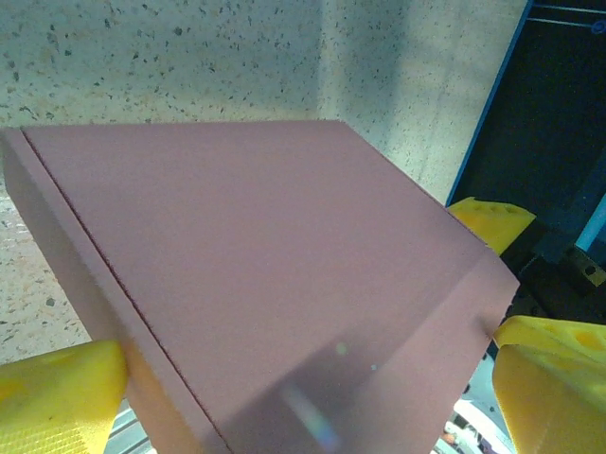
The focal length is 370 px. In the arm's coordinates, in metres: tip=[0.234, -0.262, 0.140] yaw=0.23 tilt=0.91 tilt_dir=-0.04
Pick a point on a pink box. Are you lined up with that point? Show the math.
Pink box: at (278, 281)
Going straight down, the gripper lands at: (287, 346)
Error right in the image: about 0.015 m, after correcting for the viewing angle (in raw pixels, the point is left of the landing spot)
Error up in the image: about 0.001 m
Image right, in the arm's axes = (cos(yaw), sin(yaw)) = (cos(0.23), sin(0.23)) = (0.974, 0.228)
Image up, in the arm's axes = (-sin(yaw), cos(yaw)) = (-0.228, 0.974)
Move = error right * image right + error up * image up = 0.015 * (0.974, 0.228) + 0.001 * (-0.228, 0.974) = (0.014, 0.004) m
New position = tip + move = (0.234, -0.262) + (0.014, 0.004) = (0.248, -0.258) m
Distance to move = sqrt(0.014^2 + 0.004^2) = 0.015 m
Lined up (within 0.02 m)? 0.015 < 0.02, so yes
